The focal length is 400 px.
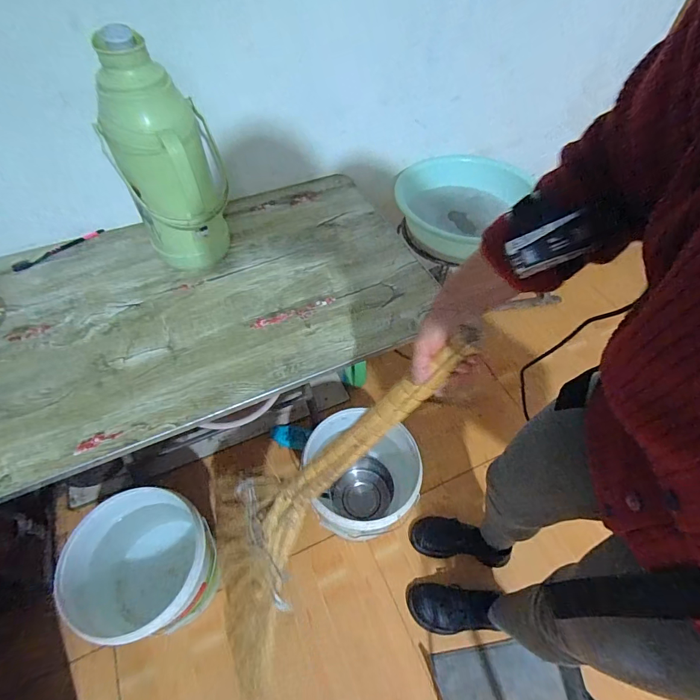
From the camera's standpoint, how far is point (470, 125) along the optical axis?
1.14 metres

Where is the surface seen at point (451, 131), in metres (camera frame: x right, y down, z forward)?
(0.284, -0.611, 1.127)

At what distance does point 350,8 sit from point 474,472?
1.17m

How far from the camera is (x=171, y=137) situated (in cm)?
63.0

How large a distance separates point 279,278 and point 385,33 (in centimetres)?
60.5

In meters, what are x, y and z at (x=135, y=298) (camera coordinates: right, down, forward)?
(-0.426, -0.102, 0.801)

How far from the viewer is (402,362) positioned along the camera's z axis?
125.1 centimetres

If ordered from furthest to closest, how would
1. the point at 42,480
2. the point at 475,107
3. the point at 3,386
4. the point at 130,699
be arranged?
the point at 475,107, the point at 130,699, the point at 3,386, the point at 42,480

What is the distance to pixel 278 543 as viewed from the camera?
0.67 metres

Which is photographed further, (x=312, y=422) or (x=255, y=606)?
(x=312, y=422)

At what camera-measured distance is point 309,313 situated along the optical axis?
2.588 ft

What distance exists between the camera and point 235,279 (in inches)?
33.05

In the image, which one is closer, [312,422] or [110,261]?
[110,261]

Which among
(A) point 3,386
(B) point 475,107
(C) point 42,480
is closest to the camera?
(C) point 42,480

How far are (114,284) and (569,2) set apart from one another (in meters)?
1.34

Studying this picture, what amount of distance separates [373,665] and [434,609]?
184 mm

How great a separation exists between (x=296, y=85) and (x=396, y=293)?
52.5cm

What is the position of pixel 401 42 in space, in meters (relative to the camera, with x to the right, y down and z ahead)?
(0.119, -0.712, 0.932)

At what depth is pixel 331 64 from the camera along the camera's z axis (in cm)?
89.8

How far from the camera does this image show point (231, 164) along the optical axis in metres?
0.96

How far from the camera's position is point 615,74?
48.26 inches

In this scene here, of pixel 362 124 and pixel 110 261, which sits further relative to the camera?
pixel 362 124

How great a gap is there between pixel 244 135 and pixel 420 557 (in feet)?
3.67
